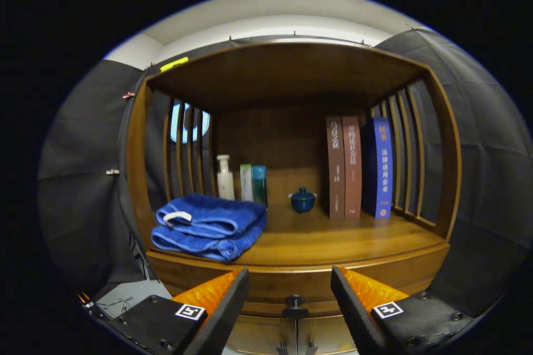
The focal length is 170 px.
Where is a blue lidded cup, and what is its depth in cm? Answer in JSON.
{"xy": [302, 201], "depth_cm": 43.0}
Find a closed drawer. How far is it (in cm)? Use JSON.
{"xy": [265, 289], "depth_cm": 20.8}
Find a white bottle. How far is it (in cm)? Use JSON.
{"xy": [225, 178], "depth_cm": 43.1}
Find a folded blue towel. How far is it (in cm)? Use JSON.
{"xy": [210, 226], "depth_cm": 24.6}
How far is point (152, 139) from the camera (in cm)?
74.9
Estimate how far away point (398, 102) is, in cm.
30.1
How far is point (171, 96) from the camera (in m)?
0.257
